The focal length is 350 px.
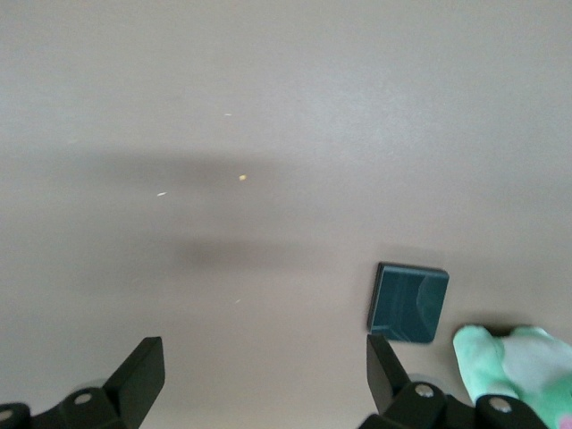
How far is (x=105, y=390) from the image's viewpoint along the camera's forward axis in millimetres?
113

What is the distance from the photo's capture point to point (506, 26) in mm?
318

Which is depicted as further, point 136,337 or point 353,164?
point 136,337

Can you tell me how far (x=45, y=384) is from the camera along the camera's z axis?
15.52 inches

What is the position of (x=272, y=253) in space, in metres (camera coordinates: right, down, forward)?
(-0.017, 0.039, 0.364)

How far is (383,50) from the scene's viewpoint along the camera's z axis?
1.055 ft

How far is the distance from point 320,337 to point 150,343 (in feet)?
0.906

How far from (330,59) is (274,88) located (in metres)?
0.058

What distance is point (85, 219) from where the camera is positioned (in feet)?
1.158

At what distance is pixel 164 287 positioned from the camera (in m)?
0.371

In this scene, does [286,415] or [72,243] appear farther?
[286,415]

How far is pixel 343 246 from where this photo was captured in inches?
14.32

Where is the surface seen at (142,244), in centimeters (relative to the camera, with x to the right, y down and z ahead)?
(-15.2, 3.0, 36.0)

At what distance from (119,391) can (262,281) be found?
259 millimetres

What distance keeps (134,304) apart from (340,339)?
231 millimetres

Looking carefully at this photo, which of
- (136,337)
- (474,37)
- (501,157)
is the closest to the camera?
(474,37)

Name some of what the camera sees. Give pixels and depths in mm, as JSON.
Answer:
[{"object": "pale green plush toy", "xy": [514, 362], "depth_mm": 307}, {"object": "black phone", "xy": [407, 302], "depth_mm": 365}]

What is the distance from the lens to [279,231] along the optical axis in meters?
0.359
